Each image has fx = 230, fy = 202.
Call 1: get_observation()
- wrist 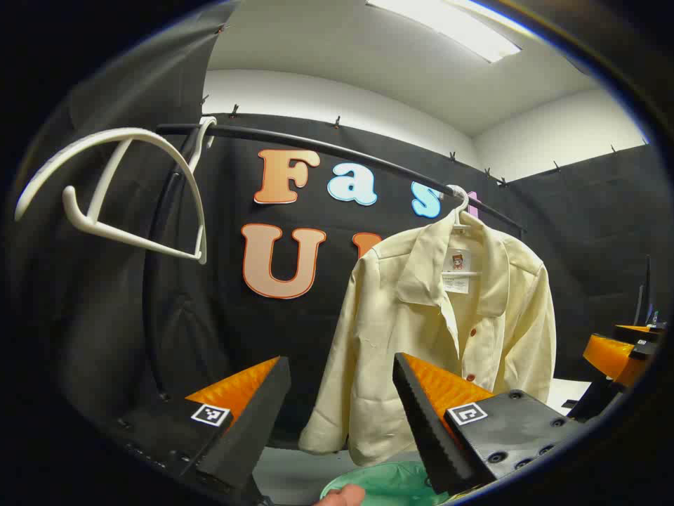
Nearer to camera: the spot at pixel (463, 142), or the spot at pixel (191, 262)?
the spot at pixel (191, 262)
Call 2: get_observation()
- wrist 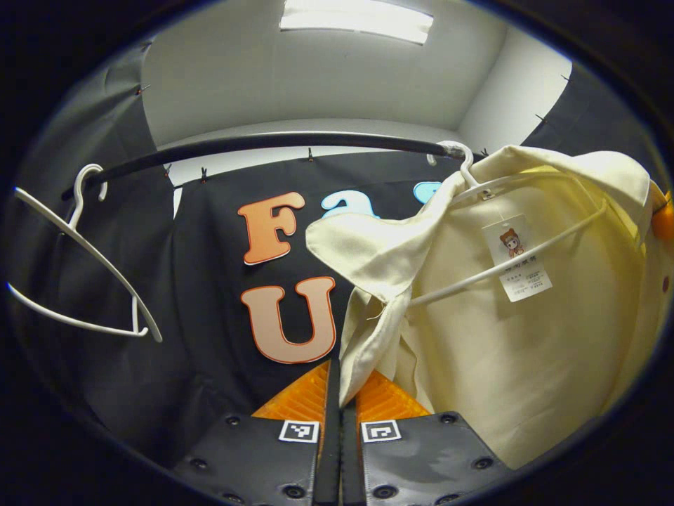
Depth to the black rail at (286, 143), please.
18.2 cm
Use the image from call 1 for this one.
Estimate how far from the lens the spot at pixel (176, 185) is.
18.8 cm
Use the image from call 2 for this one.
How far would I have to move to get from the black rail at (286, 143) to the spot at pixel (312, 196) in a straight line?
75.2 cm
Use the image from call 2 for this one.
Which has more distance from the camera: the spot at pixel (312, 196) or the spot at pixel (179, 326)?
the spot at pixel (312, 196)
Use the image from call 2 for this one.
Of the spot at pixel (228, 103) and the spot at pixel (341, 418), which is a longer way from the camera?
the spot at pixel (228, 103)
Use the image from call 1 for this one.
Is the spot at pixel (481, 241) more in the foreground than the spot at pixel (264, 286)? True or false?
true
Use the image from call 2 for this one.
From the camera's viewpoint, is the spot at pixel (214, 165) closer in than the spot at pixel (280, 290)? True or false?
false
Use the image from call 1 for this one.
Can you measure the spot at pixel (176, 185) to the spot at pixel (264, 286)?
68.9 cm
